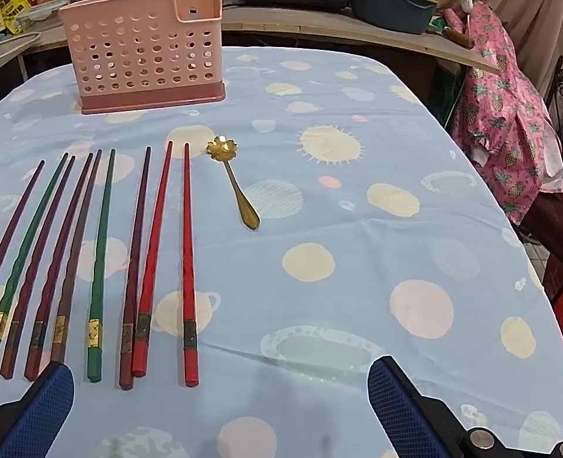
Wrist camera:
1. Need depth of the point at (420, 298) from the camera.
23.3 centimeters.
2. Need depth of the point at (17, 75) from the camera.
60.0 centimeters.
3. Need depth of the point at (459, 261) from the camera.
26.1 centimeters.
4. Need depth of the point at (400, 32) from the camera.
76.6 centimeters.
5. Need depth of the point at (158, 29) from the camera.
34.6 centimeters.
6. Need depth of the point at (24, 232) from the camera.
24.8 centimeters.
